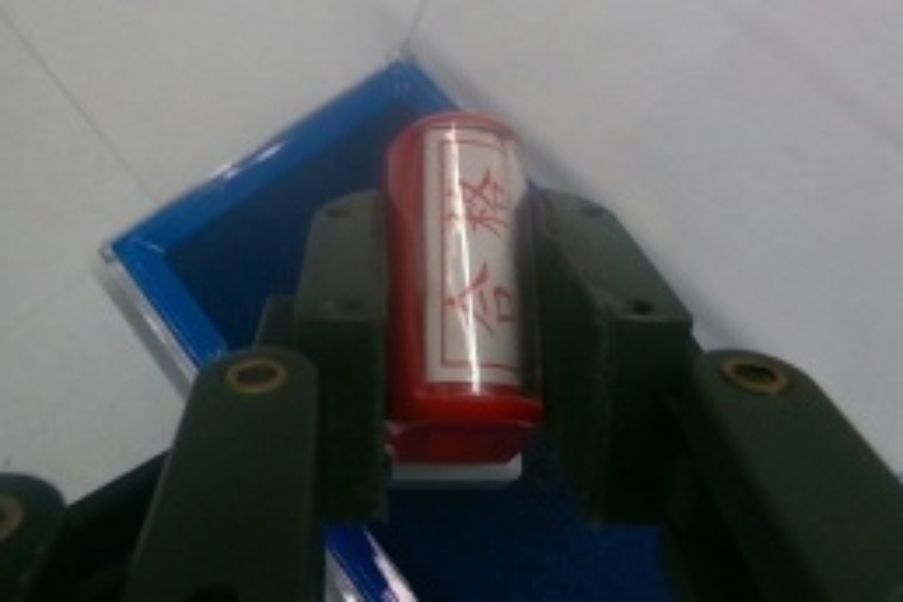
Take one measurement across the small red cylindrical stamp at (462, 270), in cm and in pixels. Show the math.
True size ≈ 4.6 cm
Endpoints: (461, 113), (465, 460)
Size in pixels = √((465 - 461)² + (460 - 113)²) = 347 px
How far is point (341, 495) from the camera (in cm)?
7.9
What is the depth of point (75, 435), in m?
0.160
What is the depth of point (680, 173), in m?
0.196
